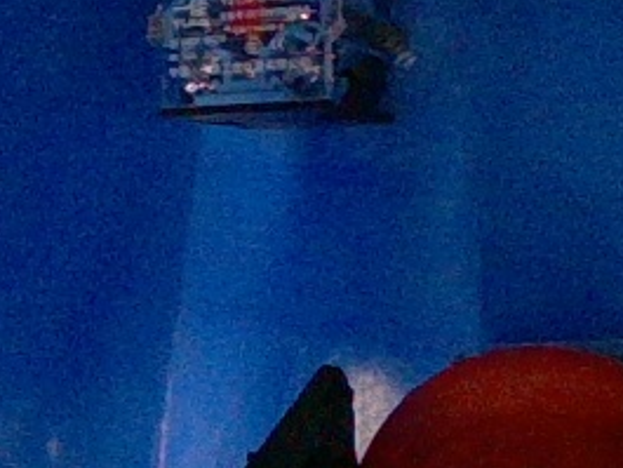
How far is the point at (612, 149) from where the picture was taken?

0.162 m.

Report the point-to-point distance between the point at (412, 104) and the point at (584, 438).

0.105 m.

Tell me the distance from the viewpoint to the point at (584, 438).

0.083 m.

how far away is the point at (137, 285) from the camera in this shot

0.187 m.

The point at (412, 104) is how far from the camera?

0.178 m.

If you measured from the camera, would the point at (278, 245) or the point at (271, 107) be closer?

The point at (271, 107).

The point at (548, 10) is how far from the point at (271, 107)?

0.055 m.

